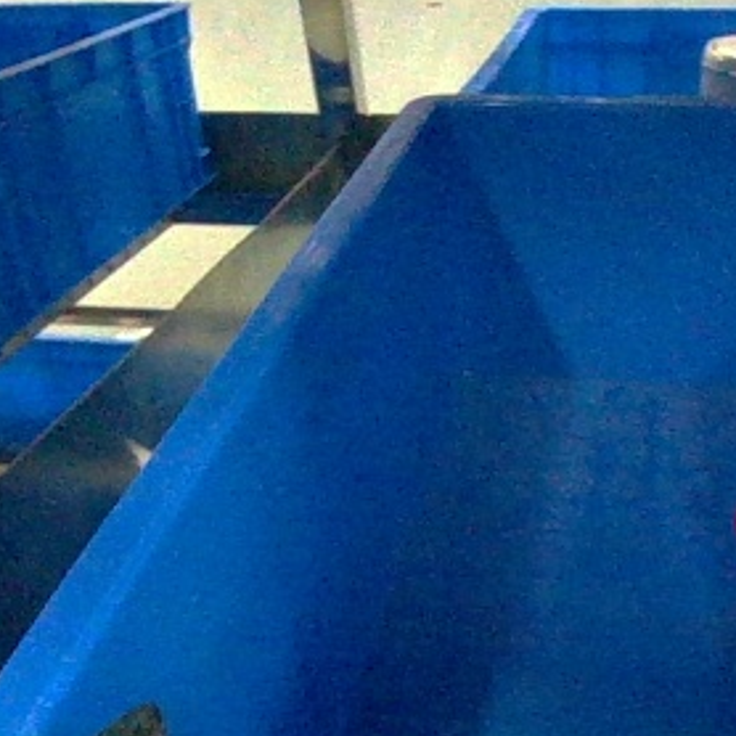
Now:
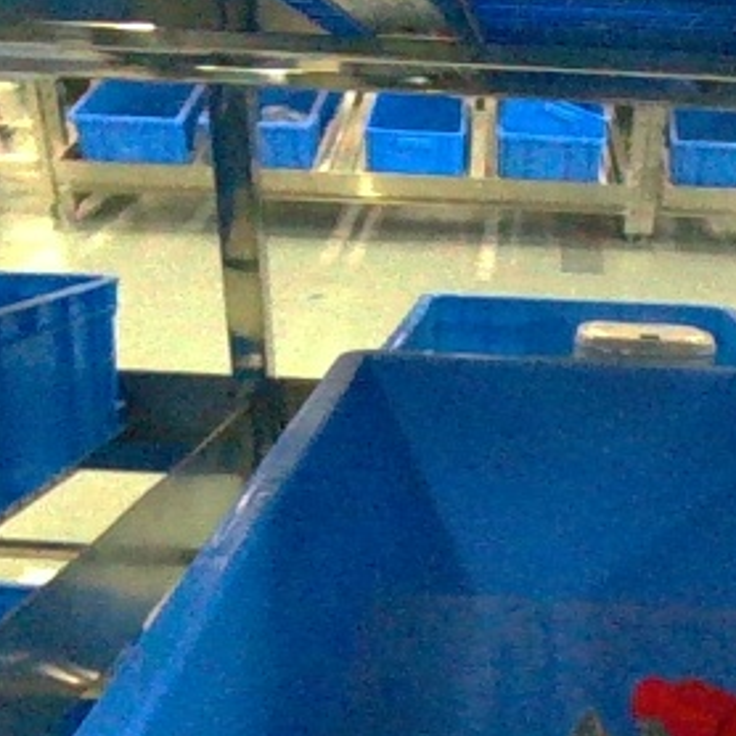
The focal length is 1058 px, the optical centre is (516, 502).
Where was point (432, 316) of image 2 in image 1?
[537, 36]
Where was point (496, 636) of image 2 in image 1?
[593, 428]
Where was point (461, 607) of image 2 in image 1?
[556, 391]
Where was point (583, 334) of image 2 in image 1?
[712, 55]
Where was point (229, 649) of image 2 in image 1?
[229, 514]
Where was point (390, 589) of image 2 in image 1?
[478, 372]
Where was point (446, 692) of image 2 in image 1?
[533, 496]
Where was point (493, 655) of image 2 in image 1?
[589, 451]
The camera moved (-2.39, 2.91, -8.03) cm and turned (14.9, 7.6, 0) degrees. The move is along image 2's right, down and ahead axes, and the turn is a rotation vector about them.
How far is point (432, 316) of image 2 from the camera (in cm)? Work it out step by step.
In image 1: (537, 36)
Lens distortion: small
Corrected for the turn = (537, 36) rotated by (-14.9, -7.6, 0) degrees = (399, 335)
Disparity in x = 399 − 432 = -33 px
Pixels from centre = 399 − 516 = -117 px
Depth = (focal length × move right − pixels from centre × move ahead) ÷ disparity = (1058 × (-2.39) − (-117) × (-8.03)) ÷ (-33) = (-2528.62 − 939.51) ÷ (-33) = -3468.13 ÷ (-33) = 105.1 cm
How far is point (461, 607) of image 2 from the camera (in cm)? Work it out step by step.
In image 1: (556, 391)
Lens distortion: small
Corrected for the turn = (556, 391) rotated by (-14.9, -7.6, 0) degrees = (414, 668)
Disparity in y = 668 − 607 = 61 px
Pixels from centre = 668 − 502 = 166 px
Depth = (focal length × move down − pixels from centre × move ahead) ÷ disparity = (1058 × 2.91 − 166 × (-8.03)) ÷ 61 = (3078.78 − (-1332.98)) ÷ 61 = 4411.76 ÷ 61 = 72.3 cm
